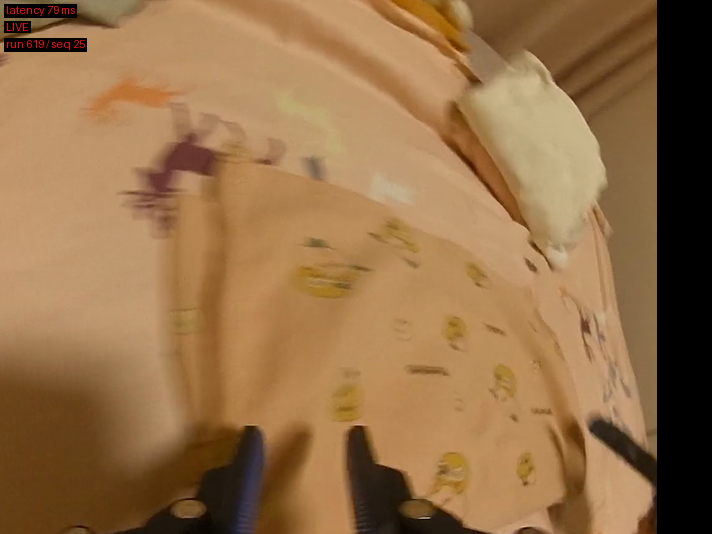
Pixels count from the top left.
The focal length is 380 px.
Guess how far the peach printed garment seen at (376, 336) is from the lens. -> about 19.0 cm
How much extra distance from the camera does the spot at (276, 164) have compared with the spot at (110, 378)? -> about 11.9 cm
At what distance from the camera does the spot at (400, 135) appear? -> about 38.5 cm
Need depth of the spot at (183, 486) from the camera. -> about 11.2 cm
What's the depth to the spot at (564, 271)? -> about 54.6 cm
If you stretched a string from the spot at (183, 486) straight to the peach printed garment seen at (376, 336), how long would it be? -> about 11.7 cm
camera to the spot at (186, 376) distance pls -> about 13.6 cm
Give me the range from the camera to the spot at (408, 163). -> about 35.6 cm
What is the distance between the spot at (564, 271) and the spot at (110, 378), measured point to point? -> about 63.7 cm
